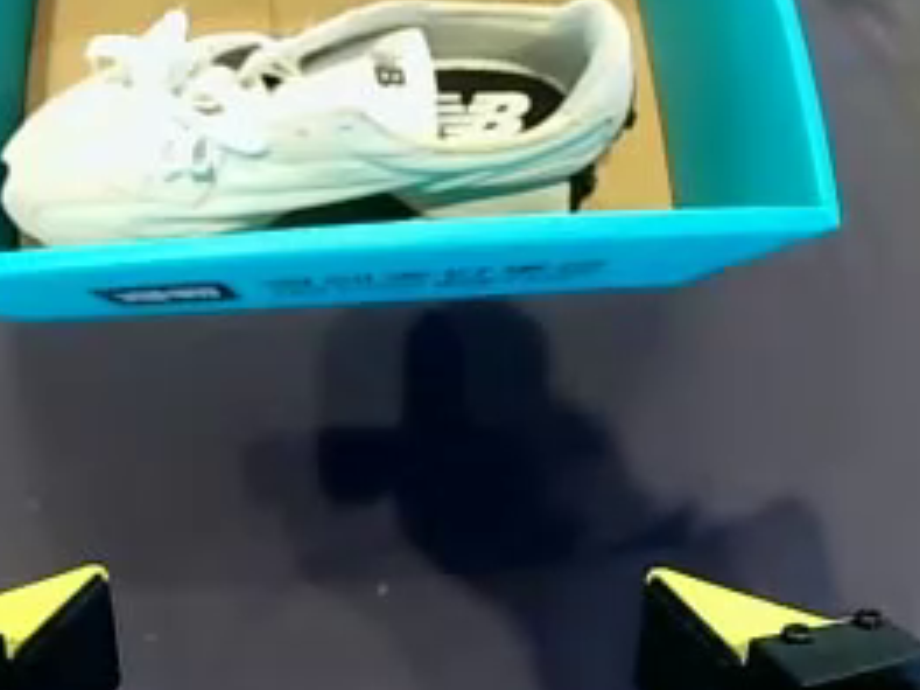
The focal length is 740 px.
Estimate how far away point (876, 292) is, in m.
0.38
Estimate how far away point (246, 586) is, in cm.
35.3
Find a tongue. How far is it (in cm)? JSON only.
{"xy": [383, 82], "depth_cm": 27.7}
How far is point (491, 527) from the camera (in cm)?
35.9
